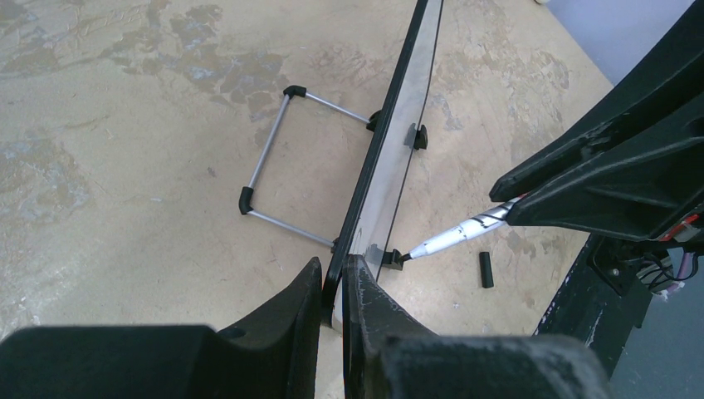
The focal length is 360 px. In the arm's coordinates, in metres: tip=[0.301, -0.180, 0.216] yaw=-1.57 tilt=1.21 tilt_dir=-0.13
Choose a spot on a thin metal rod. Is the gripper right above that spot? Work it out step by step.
Thin metal rod: at (270, 219)
Going straight down, the gripper lands at: (276, 299)
Error right in the image: about -0.012 m
Error up in the image: about 0.072 m
Image right, in the arm's axes = (cos(yaw), sin(yaw)) = (cos(-1.57), sin(-1.57)) = (0.001, -1.000)
Image up, in the arm's axes = (-sin(yaw), cos(yaw)) = (1.000, 0.001)
Move = error right * image right + error up * image up = -0.012 * (0.001, -1.000) + 0.072 * (1.000, 0.001) = (0.072, 0.012) m
New position = tip + move = (0.301, -0.180) + (0.072, 0.012) = (0.373, -0.168) m
Distance to move = sqrt(0.072^2 + 0.012^2) = 0.073 m
Lined up (within 0.02 m)? 0.073 >= 0.02, so no
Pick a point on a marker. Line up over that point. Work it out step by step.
Marker: at (490, 219)
Going straight down, the gripper lands at: (276, 299)
Error right in the image: about 0.072 m
Error up in the image: about 0.023 m
Image right, in the arm's axes = (cos(yaw), sin(yaw)) = (cos(-1.57), sin(-1.57)) = (0.001, -1.000)
Image up, in the arm's axes = (-sin(yaw), cos(yaw)) = (1.000, 0.001)
Move = error right * image right + error up * image up = 0.072 * (0.001, -1.000) + 0.023 * (1.000, 0.001) = (0.023, -0.072) m
New position = tip + move = (0.301, -0.180) + (0.023, -0.072) = (0.324, -0.252) m
Distance to move = sqrt(0.023^2 + (-0.072)^2) = 0.076 m
Already lined up (within 0.02 m)? 0.076 >= 0.02, so no
